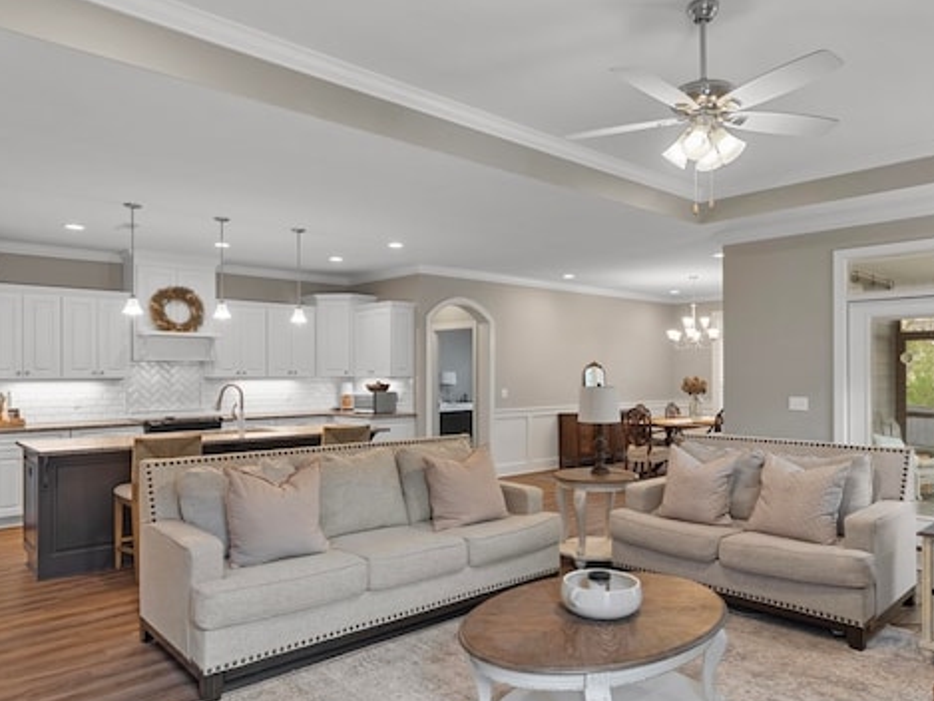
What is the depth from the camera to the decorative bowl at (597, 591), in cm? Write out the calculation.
Opposite edges: (560, 594), (643, 594)
Physical size across the view ≈ 30.9 cm
Size in pixels = 643 − 560 = 83 px
Focal length ≈ 710 px
Distance from the camera = focal length × physical size / size in pixels = 710 × 30.9 / 83 = 264.3 cm
